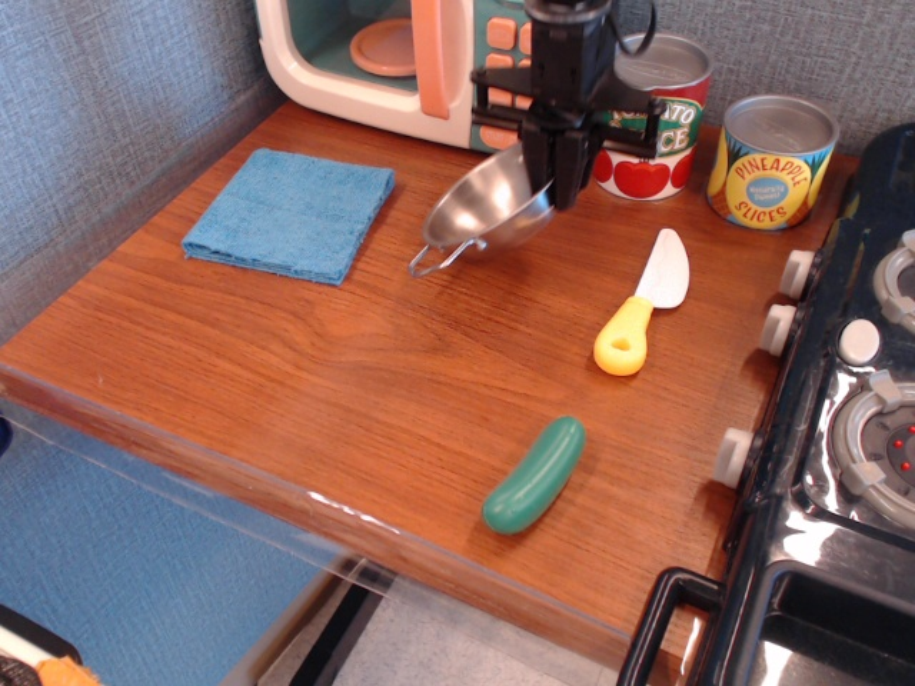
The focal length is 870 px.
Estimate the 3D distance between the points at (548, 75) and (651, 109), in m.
0.053
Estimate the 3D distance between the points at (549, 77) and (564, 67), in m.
0.010
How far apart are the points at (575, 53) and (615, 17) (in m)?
0.042
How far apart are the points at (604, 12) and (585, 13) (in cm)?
0.9
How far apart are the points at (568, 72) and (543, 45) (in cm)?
1.7
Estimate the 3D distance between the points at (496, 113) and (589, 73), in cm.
6.0
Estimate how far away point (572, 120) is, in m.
0.450
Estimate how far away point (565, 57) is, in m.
0.415
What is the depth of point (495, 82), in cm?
44.7
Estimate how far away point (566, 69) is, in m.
0.418
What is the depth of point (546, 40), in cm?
41.3
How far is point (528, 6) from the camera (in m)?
0.404
